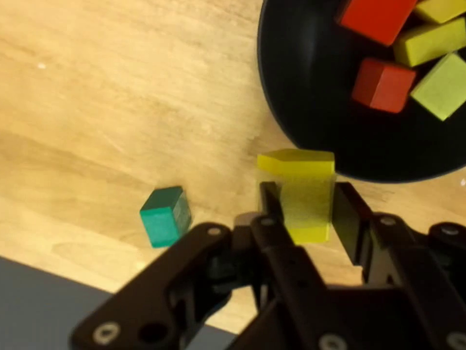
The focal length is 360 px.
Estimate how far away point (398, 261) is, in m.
0.10
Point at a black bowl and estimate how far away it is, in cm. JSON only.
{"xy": [399, 147], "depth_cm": 24.8}
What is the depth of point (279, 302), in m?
0.09
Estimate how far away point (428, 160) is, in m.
0.23
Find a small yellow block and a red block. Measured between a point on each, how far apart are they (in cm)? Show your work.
Small yellow block: pixel (453, 80), depth ≈ 22.5 cm
Red block: pixel (384, 79), depth ≈ 22.8 cm
Offset across the image ≈ 4.2 cm
Depth offset = 22.8 - 22.5 = 0.3 cm
Straight-line distance = sqrt(offset across the image^2 + depth offset^2) = sqrt(4.2^2 + 0.3^2) = 4.2 cm
